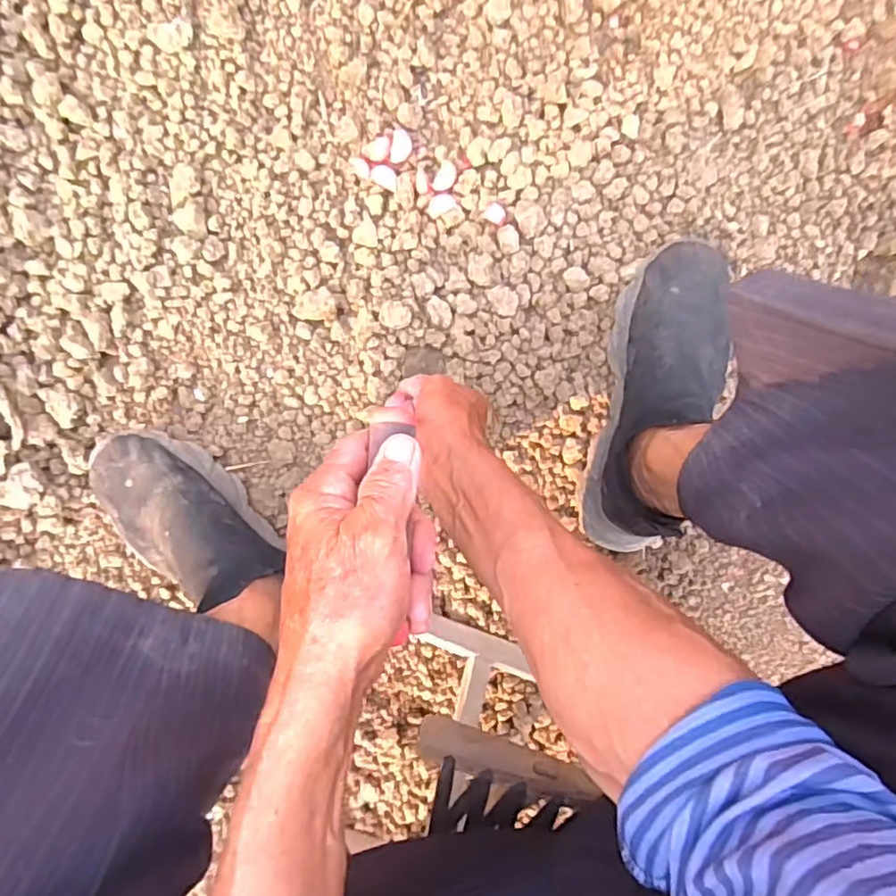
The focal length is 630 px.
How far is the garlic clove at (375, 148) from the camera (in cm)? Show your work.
Opposite edges: (362, 149), (389, 149)
True span ≈ 2.5 cm
Span in pixels = 389 - 362 = 27 px
Depth = focal length * true span / span in pixels = 630 * 2.5 / 27 = 58.3 cm
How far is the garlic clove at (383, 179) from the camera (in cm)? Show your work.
Opposite edges: (383, 163), (383, 189)
True span ≈ 2.4 cm
Span in pixels = 189 - 163 = 26 px
Depth = focal length * true span / span in pixels = 630 * 2.4 / 26 = 58.2 cm
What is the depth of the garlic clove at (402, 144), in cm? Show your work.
Opposite edges: (403, 129), (397, 164)
True span ≈ 3.2 cm
Span in pixels = sqrt((403 - 397)^2 + (164 - 129)^2) = 36 px
Depth = focal length * true span / span in pixels = 630 * 3.2 / 36 = 56.0 cm
